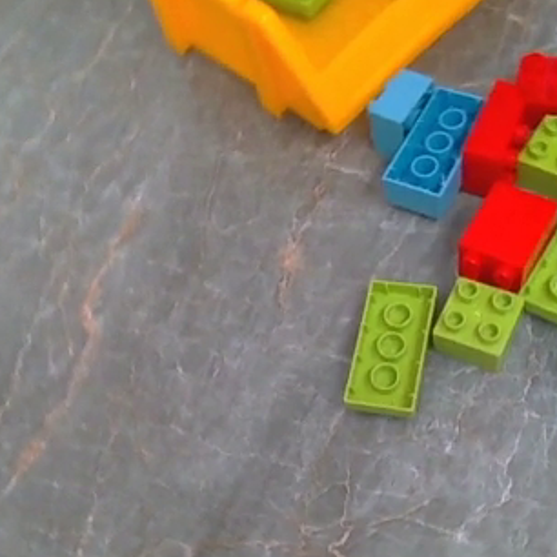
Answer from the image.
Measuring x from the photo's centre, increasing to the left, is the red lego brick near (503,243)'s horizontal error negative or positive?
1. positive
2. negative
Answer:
2. negative
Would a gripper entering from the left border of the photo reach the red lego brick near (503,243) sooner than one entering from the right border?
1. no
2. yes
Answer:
1. no
